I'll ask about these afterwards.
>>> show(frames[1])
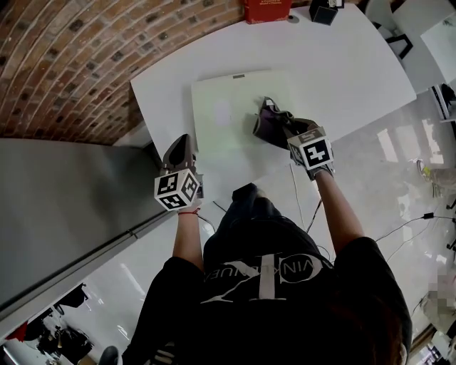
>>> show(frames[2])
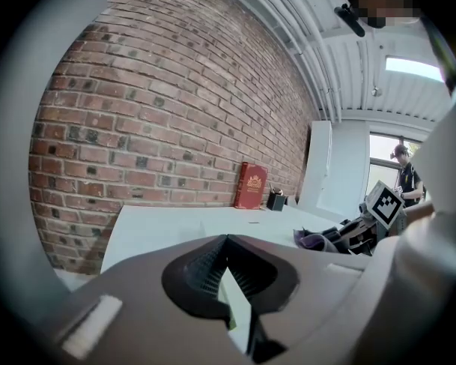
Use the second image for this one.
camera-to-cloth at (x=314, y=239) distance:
0.23 metres.
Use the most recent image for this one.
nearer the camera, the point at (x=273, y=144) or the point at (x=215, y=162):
The point at (x=215, y=162).
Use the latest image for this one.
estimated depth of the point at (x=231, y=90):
0.51 metres.
